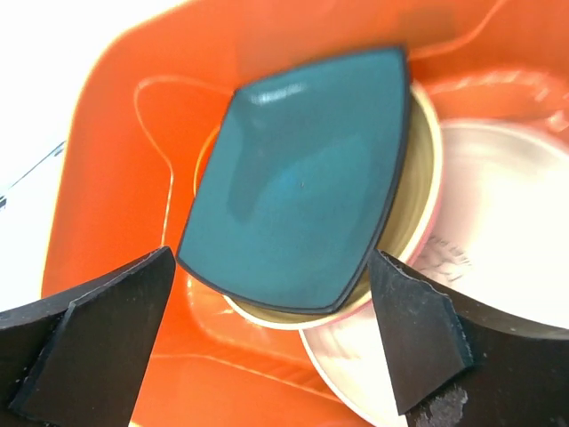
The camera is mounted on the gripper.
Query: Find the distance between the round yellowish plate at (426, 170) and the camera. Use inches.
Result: 7.7 in
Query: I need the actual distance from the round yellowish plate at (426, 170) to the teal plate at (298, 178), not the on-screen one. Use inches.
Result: 3.4 in
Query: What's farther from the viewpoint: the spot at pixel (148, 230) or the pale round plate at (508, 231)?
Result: the spot at pixel (148, 230)
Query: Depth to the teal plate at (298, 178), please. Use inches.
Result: 9.6 in
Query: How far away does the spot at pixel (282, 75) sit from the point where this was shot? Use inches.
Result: 11.5 in
